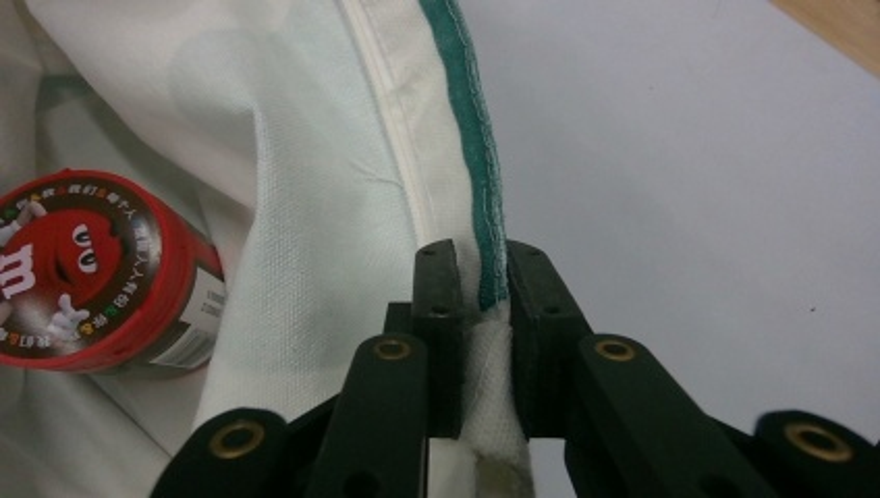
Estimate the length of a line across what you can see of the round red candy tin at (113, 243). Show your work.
True size ≈ 6.1 cm
Opposite edges: (113, 175), (113, 368)
Size in pixels = 368 − 175 = 193 px
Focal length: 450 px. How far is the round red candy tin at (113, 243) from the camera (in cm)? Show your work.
Depth = focal length × true size / size in pixels = 450 × 6.1 / 193 = 14.2 cm
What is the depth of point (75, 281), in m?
0.131
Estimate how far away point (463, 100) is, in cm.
12.0
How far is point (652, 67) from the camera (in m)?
0.264
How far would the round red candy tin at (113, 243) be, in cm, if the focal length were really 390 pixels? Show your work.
Depth = focal length × true size / size in pixels = 390 × 6.1 / 193 = 12.3 cm
